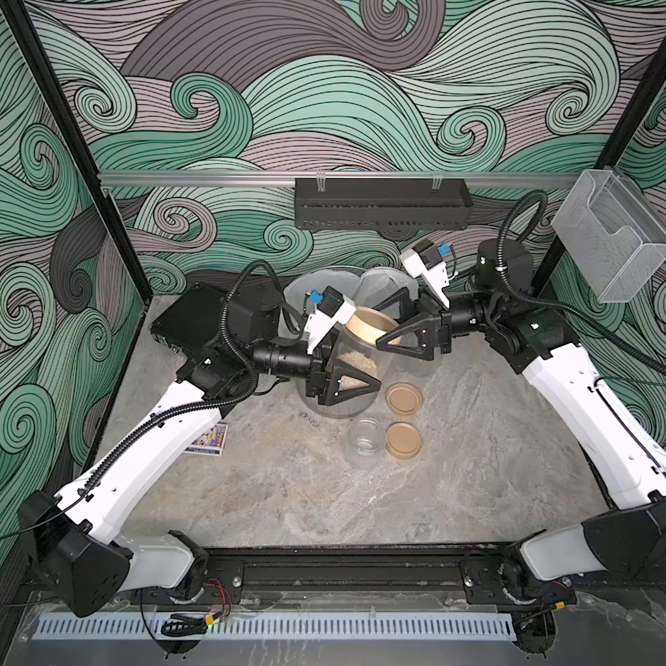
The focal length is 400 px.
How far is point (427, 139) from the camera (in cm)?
91.8
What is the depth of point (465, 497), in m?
0.85
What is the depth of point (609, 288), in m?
0.81
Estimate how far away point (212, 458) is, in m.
0.91
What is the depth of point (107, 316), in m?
1.07
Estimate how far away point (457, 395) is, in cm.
102.0
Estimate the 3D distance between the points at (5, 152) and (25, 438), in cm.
52.9
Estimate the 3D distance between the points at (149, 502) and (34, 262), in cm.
53.9
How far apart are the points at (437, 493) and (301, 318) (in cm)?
55.5
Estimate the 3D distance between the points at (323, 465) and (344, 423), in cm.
11.2
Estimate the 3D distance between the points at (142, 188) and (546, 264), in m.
1.12
